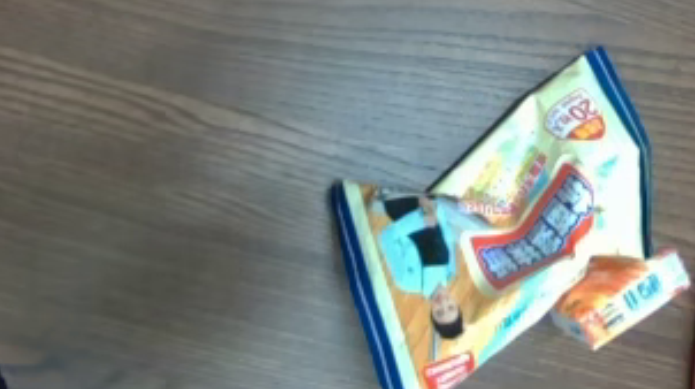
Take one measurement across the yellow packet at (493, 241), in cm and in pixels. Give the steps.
Real size ≈ 19.9 cm
Opposite edges: (359, 313), (650, 158)
Size in the image = sqrt((650 - 359)^2 + (313 - 158)^2) = 330 px
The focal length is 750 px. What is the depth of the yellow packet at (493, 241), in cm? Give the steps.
Distance from the camera = focal length * real size / size in the image = 750 * 19.9 / 330 = 45.2 cm
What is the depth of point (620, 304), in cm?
42.8
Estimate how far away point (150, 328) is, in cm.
43.4
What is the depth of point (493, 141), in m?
0.461
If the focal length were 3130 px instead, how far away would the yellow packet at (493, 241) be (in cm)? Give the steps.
Distance from the camera = focal length * real size / size in the image = 3130 * 19.9 / 330 = 188.7 cm
